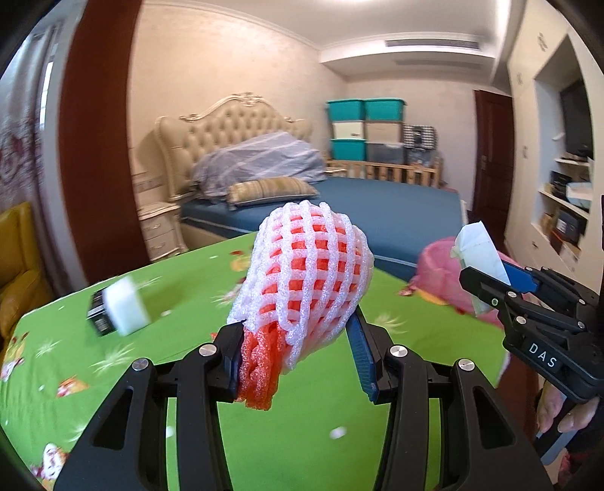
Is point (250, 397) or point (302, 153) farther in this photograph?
point (302, 153)

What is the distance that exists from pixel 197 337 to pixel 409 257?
0.752 metres

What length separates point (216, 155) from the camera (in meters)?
1.587

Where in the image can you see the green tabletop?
[94,378]

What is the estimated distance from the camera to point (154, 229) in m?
1.412

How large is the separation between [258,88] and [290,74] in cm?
69.3

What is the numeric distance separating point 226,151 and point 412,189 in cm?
158.6

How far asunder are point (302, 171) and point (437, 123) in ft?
9.237

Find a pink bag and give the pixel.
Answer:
[438, 264]

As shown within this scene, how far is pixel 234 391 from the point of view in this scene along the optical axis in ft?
0.203

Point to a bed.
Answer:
(396, 215)

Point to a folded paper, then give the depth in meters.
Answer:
(479, 249), 0.153 meters

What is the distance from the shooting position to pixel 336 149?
345.4cm

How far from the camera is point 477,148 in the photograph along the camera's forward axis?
2.682 metres

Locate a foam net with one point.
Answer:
(306, 272)

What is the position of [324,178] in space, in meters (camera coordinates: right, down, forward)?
(0.220, -0.748, 2.368)

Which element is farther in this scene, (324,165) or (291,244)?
(324,165)

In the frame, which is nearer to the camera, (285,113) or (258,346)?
(258,346)

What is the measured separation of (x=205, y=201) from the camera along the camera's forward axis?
5.501ft

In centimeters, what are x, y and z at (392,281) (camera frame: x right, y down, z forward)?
(14.9, 5.4, 37.2)

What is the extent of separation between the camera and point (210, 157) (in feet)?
5.209

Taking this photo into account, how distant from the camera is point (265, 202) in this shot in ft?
4.602

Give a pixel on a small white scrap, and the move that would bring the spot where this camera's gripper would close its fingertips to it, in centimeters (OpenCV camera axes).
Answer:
(338, 433), offset (3.1, 12.6, 2.6)
